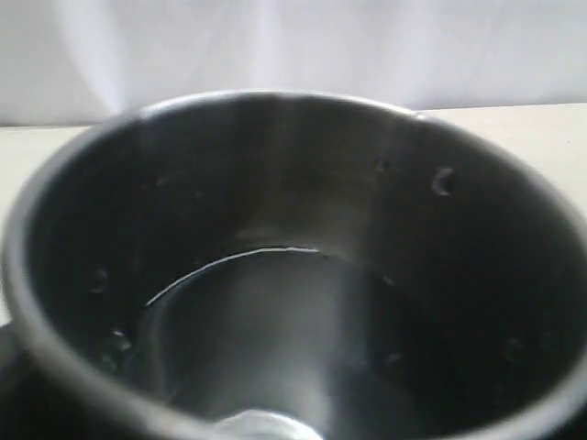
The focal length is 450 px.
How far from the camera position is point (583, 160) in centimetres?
44.3

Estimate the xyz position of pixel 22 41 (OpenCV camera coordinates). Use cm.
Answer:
(-20.5, -12.0, 34.7)

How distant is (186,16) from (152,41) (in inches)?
1.41

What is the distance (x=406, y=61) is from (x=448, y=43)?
5.0 cm

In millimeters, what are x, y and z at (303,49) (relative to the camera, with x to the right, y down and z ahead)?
(11, -144, 434)

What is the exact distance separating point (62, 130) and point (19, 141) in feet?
0.112

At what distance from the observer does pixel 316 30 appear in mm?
429

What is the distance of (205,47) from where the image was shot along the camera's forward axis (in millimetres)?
399

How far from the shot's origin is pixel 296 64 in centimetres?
44.0

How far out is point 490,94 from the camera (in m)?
0.542

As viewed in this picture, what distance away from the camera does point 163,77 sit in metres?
0.403

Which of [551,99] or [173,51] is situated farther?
[551,99]

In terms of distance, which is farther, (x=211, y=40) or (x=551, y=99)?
(x=551, y=99)

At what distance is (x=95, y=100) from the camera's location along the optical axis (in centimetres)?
39.1

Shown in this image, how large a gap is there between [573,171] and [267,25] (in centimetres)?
31.2

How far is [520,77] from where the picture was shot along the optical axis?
0.541 meters

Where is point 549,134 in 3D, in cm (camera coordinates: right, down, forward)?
(27.7, -7.0, 48.9)

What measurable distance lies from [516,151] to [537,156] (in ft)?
0.064

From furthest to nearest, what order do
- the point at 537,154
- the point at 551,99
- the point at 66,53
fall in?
the point at 551,99, the point at 537,154, the point at 66,53

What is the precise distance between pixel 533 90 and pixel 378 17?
0.246m

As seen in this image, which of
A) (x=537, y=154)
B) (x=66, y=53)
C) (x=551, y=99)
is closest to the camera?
(x=66, y=53)

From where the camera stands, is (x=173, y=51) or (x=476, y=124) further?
(x=476, y=124)

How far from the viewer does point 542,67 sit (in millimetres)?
542
